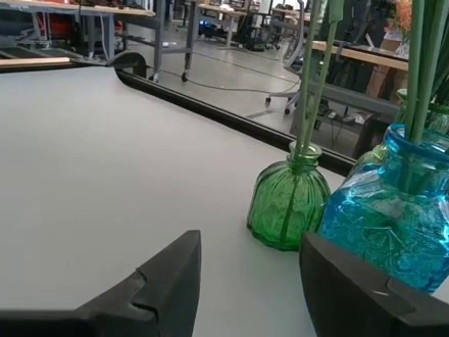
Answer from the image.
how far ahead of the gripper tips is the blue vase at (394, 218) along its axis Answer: approximately 0.053 metres
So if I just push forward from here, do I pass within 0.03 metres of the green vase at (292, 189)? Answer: no
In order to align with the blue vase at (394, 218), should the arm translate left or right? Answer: right
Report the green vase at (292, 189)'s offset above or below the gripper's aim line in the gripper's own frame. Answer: 0.038 metres down
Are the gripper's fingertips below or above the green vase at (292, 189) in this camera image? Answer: below
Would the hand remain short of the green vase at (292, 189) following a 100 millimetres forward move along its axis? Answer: yes
